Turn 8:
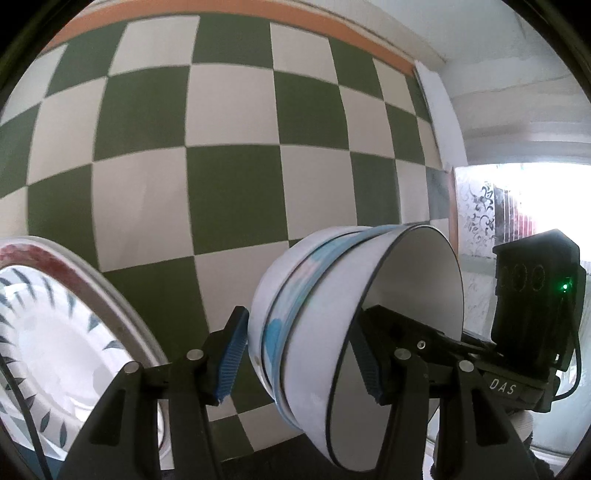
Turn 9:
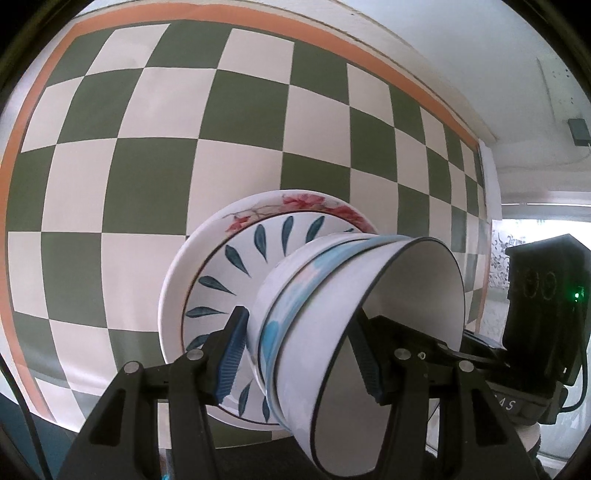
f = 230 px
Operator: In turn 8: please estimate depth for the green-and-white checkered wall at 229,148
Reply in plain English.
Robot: About 5.9 inches.
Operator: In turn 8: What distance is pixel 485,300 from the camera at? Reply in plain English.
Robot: Roughly 15.4 inches.
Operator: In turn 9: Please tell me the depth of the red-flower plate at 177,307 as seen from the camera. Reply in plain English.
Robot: The depth is 4.7 inches.
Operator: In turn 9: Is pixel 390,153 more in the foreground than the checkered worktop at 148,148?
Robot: No.
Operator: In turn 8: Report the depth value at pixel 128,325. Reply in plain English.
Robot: 3.7 inches.
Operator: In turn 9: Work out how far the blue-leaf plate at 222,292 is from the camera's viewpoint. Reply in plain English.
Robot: 5.6 inches, roughly.
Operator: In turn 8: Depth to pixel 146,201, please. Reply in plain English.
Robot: The depth is 5.0 inches.
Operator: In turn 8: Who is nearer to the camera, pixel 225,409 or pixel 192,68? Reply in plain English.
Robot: Going with pixel 192,68.
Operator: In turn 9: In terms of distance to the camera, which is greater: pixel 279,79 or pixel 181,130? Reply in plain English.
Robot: Looks like pixel 279,79.
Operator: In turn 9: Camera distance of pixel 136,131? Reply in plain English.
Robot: The depth is 5.3 inches.
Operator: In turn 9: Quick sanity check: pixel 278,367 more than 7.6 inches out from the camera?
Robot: No.
